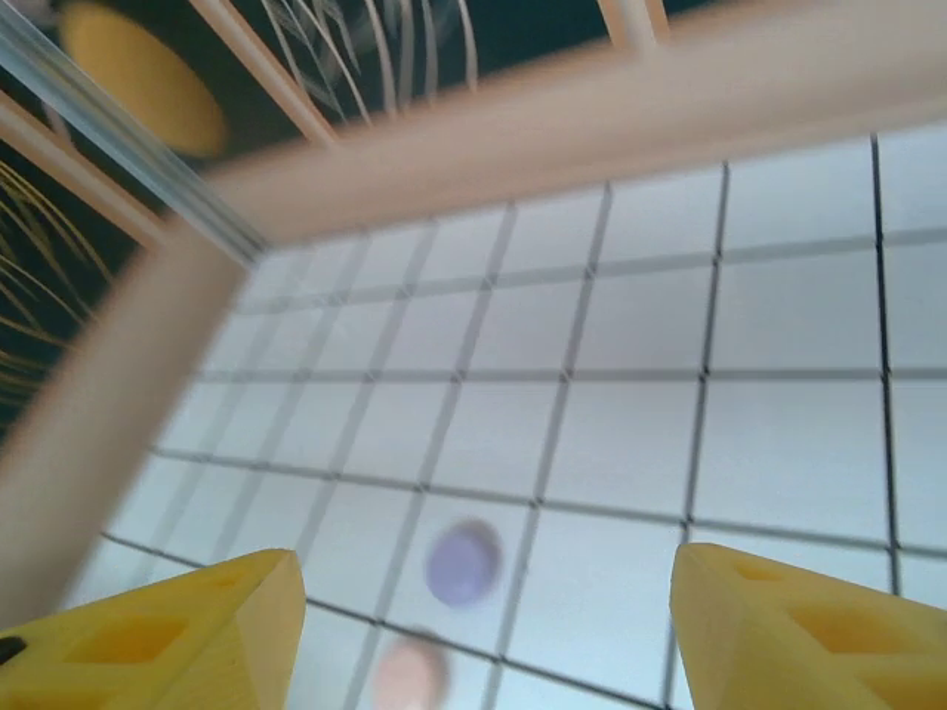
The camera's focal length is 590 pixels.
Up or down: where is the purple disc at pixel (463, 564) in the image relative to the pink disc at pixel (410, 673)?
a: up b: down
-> a
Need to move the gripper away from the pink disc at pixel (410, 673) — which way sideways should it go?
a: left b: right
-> b
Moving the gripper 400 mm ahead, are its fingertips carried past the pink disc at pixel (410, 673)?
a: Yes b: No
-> a
